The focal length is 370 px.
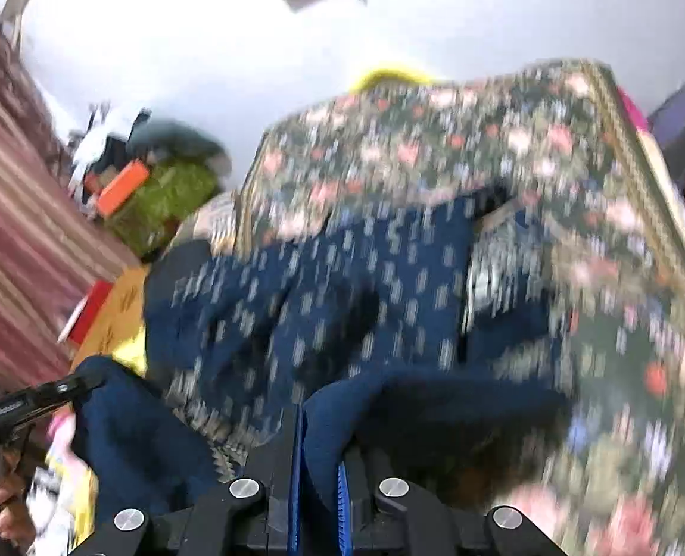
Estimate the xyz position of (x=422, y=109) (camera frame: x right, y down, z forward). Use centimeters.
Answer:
(14.9, -31.2, 61.7)

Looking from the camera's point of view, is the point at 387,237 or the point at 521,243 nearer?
the point at 521,243

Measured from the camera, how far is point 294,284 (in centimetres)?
34.0

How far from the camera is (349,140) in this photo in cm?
64.4

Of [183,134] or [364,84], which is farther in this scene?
[183,134]

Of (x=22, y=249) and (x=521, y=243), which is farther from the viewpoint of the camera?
(x=22, y=249)

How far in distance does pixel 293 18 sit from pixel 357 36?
0.815 feet

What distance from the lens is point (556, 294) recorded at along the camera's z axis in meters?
0.250

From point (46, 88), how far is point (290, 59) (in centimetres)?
155.4

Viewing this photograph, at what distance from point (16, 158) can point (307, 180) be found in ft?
5.917

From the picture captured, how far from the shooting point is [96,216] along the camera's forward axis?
1528mm

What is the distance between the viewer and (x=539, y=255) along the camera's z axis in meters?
0.258

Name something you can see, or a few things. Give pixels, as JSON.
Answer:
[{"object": "floral bedspread", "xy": [637, 302]}]

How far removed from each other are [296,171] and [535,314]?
1.683 feet

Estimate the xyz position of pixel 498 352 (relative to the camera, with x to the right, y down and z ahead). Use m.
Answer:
(0.111, 0.049, 0.239)

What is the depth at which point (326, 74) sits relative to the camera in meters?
1.302

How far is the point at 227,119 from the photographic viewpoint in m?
1.550

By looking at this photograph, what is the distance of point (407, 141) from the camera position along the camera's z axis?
601mm
